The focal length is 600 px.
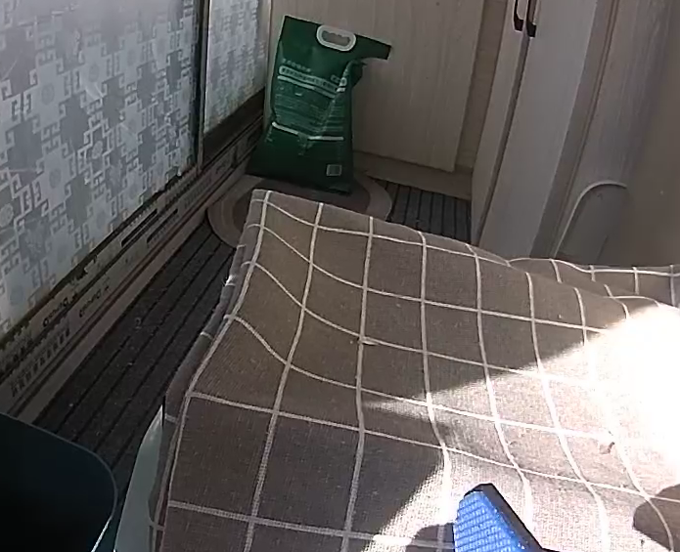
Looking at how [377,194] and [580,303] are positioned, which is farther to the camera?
[377,194]

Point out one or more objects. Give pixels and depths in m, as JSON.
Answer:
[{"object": "grey checked cloth", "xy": [459, 386], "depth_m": 0.277}]

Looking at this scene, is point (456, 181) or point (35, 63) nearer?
point (35, 63)

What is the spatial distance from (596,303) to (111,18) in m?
0.725

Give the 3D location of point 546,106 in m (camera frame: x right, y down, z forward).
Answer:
(0.291, -0.232, 0.771)

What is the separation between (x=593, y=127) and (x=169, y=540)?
608 mm

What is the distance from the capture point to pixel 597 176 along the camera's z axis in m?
0.632

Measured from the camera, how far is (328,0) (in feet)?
4.609

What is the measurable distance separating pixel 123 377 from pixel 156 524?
708 mm

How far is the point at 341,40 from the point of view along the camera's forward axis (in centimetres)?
143.6

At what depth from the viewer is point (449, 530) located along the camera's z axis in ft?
0.627

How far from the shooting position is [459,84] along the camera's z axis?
4.792ft

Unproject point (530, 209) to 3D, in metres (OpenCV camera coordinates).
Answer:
(0.255, -0.089, 0.765)

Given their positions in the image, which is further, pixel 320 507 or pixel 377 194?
pixel 377 194

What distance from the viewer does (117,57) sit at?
0.795m

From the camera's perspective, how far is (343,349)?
0.278 meters

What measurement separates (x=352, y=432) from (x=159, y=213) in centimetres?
94.4

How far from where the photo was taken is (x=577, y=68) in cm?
62.4
